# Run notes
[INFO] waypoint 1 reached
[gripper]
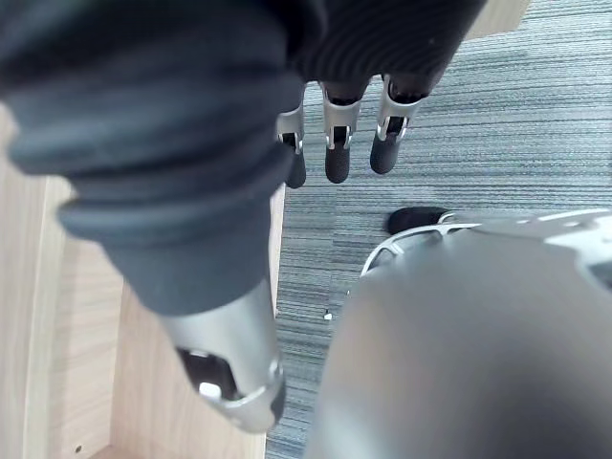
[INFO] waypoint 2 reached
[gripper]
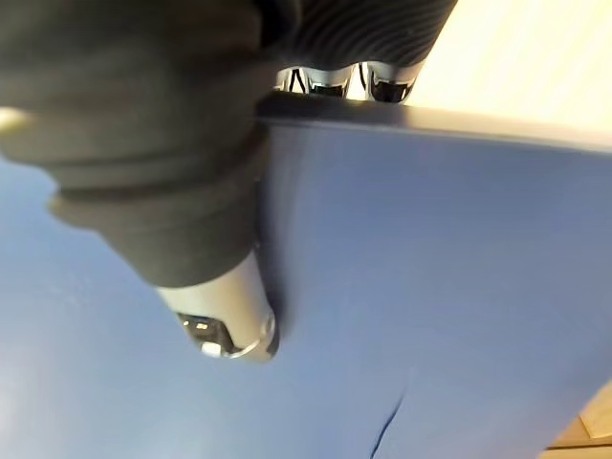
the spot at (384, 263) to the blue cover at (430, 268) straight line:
15 millimetres
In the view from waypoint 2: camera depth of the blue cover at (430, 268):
88 millimetres
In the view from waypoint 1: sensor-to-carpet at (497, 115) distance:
532 millimetres
